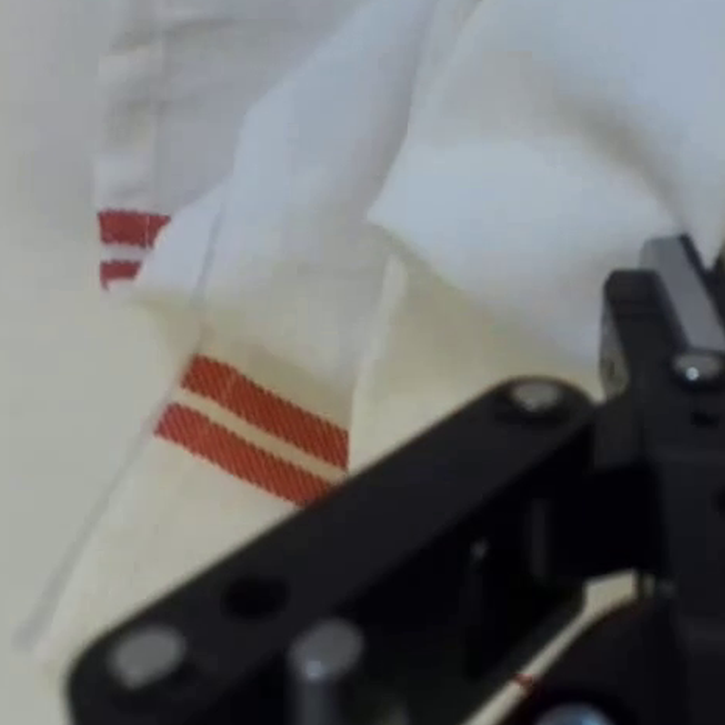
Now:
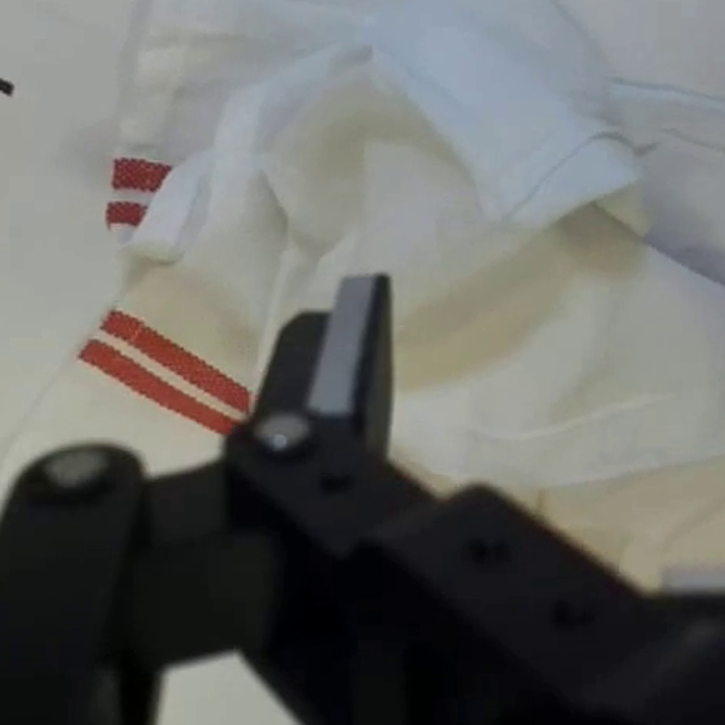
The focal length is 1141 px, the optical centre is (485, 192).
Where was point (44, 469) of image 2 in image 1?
on the gripper
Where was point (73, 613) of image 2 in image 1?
on the gripper
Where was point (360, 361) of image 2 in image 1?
on the gripper
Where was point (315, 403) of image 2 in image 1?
on the gripper
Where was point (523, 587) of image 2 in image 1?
on the gripper
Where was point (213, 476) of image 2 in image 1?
on the gripper
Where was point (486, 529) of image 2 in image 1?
on the gripper
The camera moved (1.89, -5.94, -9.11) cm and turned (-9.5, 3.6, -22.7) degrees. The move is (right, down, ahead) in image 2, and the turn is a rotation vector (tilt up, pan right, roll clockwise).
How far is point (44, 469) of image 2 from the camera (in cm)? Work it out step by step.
Same point in image 1: it moves with the camera, so can't triangulate
Depth ≈ 10.6 cm
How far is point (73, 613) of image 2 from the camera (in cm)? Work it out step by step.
Same point in image 1: it moves with the camera, so can't triangulate
Depth ≈ 9.0 cm
